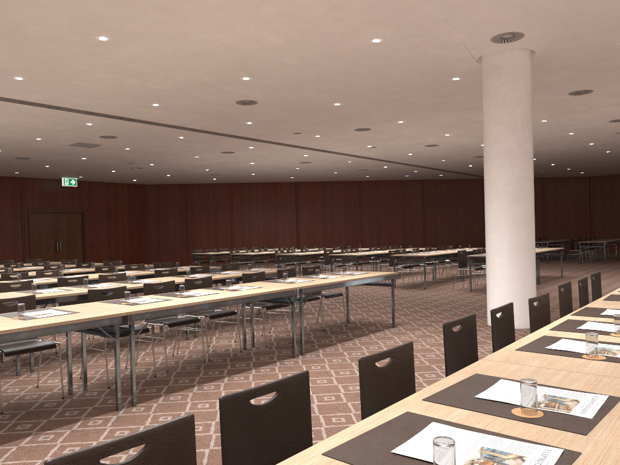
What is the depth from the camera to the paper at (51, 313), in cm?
459.4
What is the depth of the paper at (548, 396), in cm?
199.7
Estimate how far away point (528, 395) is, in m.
1.801
